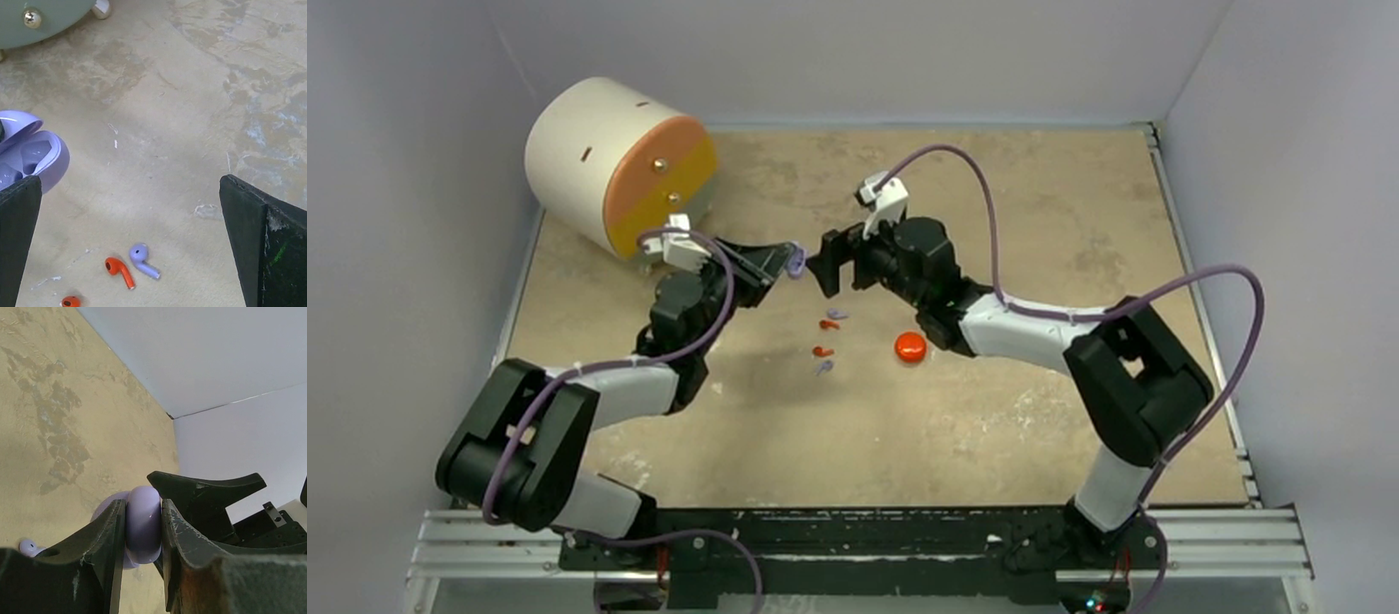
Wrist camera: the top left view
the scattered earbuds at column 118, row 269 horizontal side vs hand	Left
